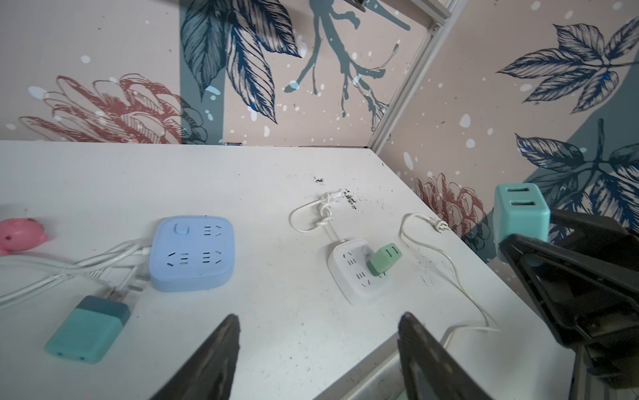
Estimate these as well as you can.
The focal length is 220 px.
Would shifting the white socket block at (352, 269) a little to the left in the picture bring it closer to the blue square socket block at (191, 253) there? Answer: yes
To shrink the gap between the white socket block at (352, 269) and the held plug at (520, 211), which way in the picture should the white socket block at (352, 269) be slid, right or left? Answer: right
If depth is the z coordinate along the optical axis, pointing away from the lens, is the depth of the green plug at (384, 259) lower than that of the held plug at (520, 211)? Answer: no
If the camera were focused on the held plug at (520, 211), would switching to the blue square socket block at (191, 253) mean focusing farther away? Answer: yes
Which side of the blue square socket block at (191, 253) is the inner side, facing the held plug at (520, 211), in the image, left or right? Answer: right
